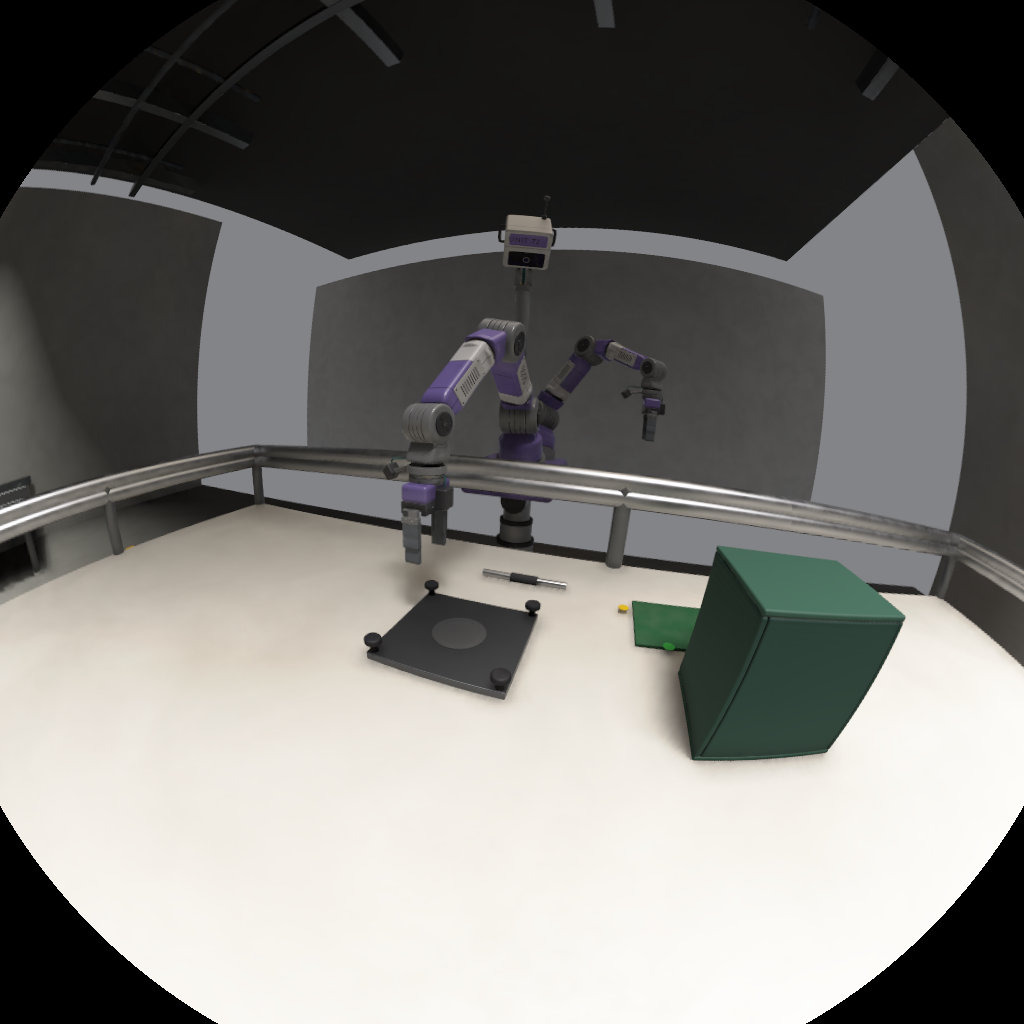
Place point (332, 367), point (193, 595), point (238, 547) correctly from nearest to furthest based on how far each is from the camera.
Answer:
point (193, 595) < point (238, 547) < point (332, 367)

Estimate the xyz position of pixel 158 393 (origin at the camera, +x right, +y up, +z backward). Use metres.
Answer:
(-5.470, 1.834, -3.329)

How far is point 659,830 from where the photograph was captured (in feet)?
0.763

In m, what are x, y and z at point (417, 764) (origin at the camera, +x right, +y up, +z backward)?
(-0.104, -0.279, -0.315)

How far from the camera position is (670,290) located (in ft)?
17.467

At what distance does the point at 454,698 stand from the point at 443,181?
23.169ft

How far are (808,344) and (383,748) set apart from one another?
8.268 meters

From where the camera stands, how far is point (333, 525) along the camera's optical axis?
104.6 cm

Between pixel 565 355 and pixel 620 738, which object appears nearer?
pixel 620 738

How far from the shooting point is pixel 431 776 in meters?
0.302

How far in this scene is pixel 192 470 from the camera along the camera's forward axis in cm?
86.5

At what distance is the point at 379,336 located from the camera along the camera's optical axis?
7.040 m

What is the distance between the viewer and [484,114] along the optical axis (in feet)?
8.192

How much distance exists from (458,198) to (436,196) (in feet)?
1.357

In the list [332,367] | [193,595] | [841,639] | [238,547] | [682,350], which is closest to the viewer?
[841,639]

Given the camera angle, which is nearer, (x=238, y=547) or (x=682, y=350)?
(x=238, y=547)

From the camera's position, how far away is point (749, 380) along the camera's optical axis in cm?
534.9

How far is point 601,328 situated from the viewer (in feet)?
19.306

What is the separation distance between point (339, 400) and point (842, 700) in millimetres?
9250

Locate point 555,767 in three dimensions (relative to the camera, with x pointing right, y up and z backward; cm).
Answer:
(4.9, -28.6, -32.6)

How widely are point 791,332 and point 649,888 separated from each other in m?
8.040

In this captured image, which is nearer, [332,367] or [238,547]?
[238,547]

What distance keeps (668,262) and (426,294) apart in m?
5.016
